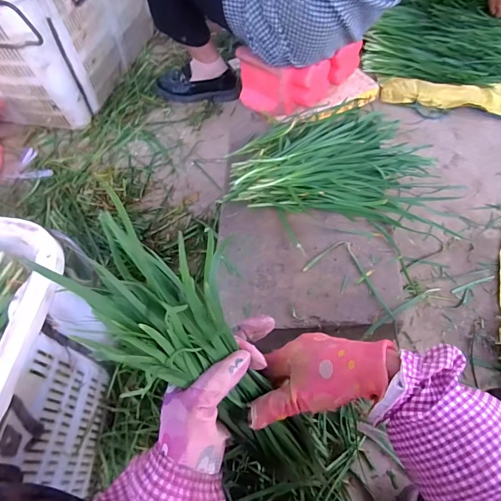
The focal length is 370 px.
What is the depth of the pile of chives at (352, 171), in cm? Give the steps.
Endpoints: (231, 163), (453, 197)
Actual span ≈ 41.2 cm
Span in the image = √((453 − 231)² + (197 − 163)²) = 225 px
Distance from the camera = focal length × actual span ÷ span in the image = 370 × 41.2 ÷ 225 = 67.8 cm
